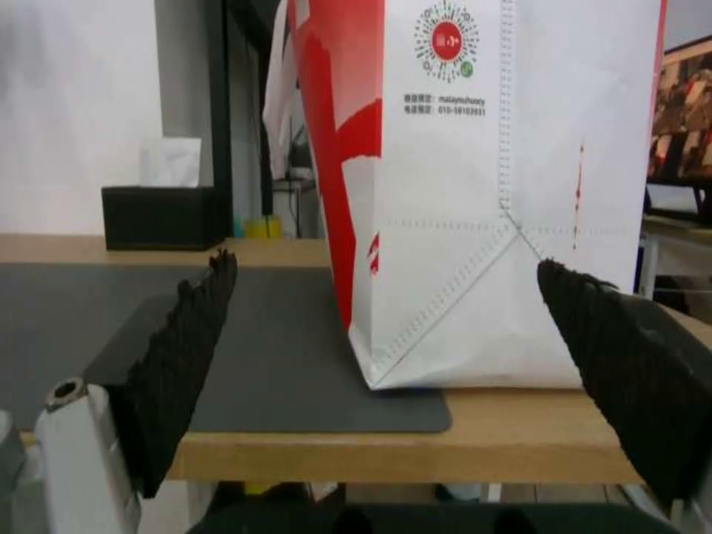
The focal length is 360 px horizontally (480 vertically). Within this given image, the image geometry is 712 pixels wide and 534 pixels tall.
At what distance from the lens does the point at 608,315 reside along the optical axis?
0.302ft

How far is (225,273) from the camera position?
0.378 ft

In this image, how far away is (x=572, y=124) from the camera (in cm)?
25.3

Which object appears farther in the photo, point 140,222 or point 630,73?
point 140,222

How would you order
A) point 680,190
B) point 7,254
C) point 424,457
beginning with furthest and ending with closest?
point 680,190, point 7,254, point 424,457

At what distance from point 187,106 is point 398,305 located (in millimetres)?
869

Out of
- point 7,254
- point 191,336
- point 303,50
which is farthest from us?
point 7,254

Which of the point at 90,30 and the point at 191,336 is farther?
the point at 90,30

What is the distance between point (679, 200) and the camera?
1318 millimetres

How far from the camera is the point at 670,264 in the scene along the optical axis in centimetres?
112.9

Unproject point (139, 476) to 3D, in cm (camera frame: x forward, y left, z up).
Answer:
(7.6, 4.7, -3.3)

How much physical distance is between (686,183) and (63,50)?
1.667m

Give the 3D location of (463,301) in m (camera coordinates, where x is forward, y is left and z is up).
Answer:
(0.264, -0.078, -0.016)

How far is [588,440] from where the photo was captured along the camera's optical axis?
243mm

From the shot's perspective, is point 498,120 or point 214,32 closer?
point 498,120

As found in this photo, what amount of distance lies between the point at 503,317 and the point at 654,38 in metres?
0.184

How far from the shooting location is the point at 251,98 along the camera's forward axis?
1.264m

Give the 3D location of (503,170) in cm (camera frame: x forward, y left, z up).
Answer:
(25.4, -10.4, 5.4)

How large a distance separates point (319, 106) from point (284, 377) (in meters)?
0.175

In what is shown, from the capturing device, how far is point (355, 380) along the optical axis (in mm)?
302

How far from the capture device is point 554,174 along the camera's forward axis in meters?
0.255

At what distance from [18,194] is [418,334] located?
1.066 metres

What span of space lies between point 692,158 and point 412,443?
4.197 feet
